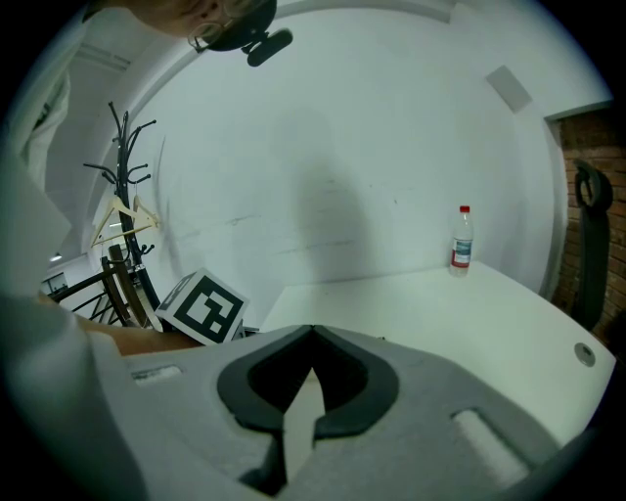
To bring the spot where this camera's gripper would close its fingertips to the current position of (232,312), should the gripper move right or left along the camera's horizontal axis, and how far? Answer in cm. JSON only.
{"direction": "left", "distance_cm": 7.6}

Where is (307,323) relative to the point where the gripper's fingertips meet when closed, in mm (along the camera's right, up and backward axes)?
(-8, -138, -248)

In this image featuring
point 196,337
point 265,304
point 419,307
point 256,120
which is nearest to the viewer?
point 196,337

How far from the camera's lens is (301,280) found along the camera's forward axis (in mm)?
555

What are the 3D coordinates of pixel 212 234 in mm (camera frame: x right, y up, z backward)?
(-446, 64, -580)

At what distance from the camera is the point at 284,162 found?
46.4 cm

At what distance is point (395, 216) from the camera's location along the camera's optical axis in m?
0.45

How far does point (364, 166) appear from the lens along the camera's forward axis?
0.43 m

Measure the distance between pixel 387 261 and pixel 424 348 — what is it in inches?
12.63

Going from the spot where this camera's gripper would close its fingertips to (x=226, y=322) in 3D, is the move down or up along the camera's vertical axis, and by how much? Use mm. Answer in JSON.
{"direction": "down", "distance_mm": 19}

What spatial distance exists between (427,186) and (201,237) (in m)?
0.95

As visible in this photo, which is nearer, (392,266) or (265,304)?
(392,266)

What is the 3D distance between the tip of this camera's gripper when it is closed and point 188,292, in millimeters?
112

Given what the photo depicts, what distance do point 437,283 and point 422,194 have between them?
0.973 feet

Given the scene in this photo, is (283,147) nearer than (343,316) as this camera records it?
No

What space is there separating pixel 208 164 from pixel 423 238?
2.932ft

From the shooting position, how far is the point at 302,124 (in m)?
0.42

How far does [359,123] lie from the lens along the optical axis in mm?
393

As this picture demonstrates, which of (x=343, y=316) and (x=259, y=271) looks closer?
(x=343, y=316)

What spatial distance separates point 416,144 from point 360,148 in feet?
0.66

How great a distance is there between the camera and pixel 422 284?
1.309ft

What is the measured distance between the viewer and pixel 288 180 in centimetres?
47.8

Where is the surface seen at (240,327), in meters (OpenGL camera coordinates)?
(-0.075, -0.081, -0.133)

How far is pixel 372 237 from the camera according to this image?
1.573 feet

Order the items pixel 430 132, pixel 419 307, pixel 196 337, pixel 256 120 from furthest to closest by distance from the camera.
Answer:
pixel 256 120 → pixel 430 132 → pixel 419 307 → pixel 196 337

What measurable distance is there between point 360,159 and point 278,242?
40.5 centimetres

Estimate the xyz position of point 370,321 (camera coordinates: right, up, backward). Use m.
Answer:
(0.135, -0.173, -0.318)
